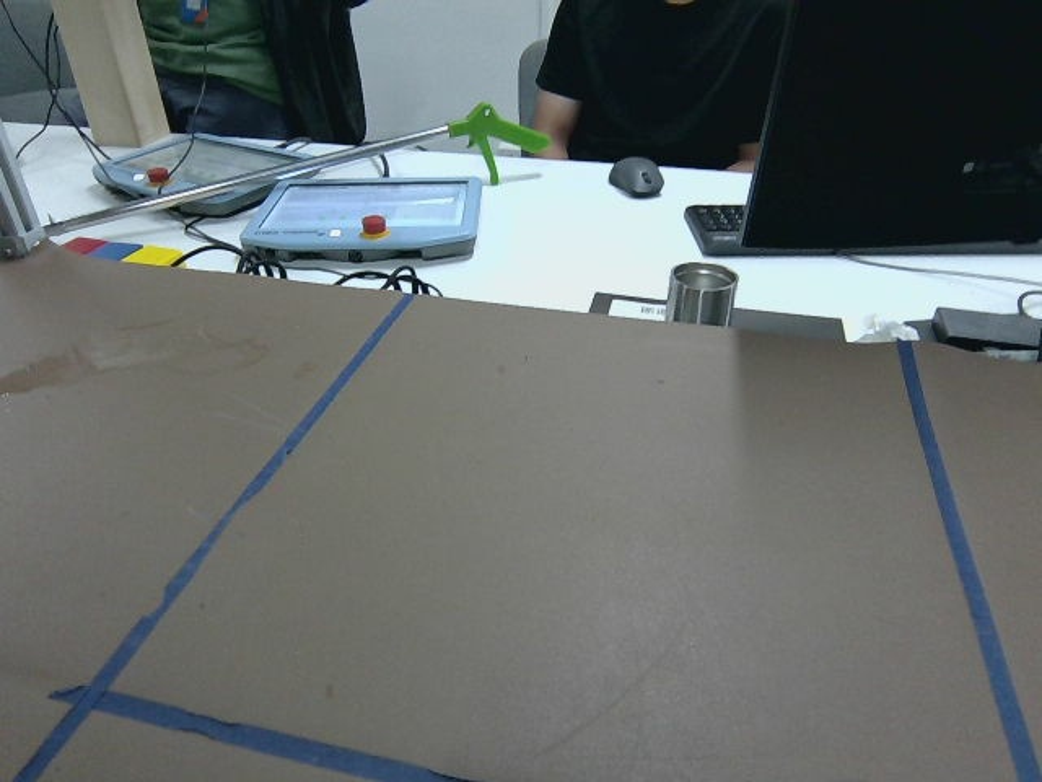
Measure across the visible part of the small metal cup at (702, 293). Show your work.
Physical span ≈ 5.2 cm
Endpoints: (669, 289), (733, 297)
Apparent span = √((733 - 669)² + (297 - 289)²) = 64 px
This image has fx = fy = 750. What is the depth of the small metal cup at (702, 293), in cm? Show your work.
Distance = focal length × physical span / apparent span = 750 × 5.2 / 64 = 60.9 cm
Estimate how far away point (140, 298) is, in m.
0.648
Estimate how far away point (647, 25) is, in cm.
132.1
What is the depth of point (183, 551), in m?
0.408
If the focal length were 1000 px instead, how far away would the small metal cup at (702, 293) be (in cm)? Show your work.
Distance = focal length × physical span / apparent span = 1000 × 5.2 / 64 = 81.2 cm
